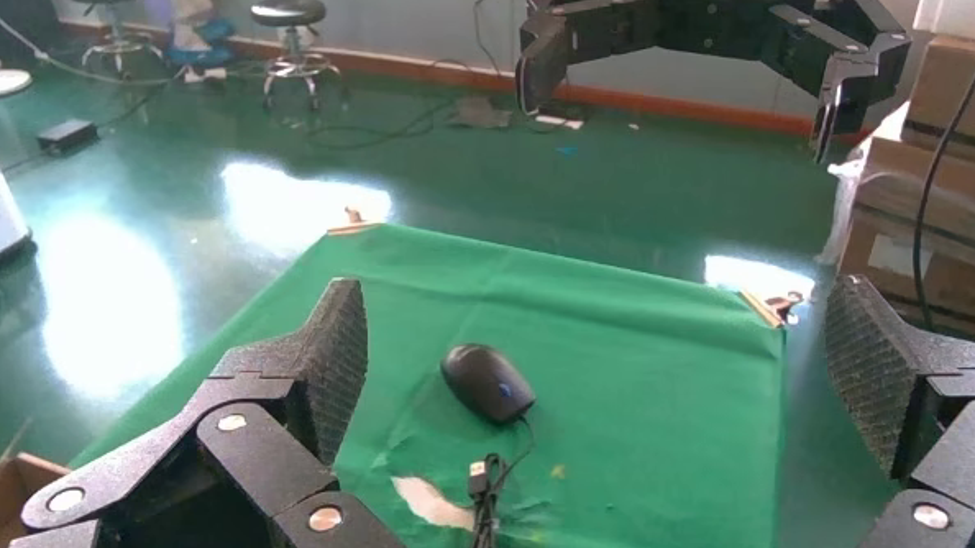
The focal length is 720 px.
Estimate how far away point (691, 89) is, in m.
2.858
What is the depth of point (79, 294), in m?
1.805
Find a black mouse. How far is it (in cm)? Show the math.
Location: (489, 379)
Edges: (452, 348), (521, 418)
Span in pixels = sqrt((521 - 452)**2 + (418 - 348)**2) = 98 px
Physical span ~ 9.6 cm
Distance from the camera = focal length * physical span / span in pixels = 720 * 9.6 / 98 = 70.5 cm
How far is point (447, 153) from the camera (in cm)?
255.1
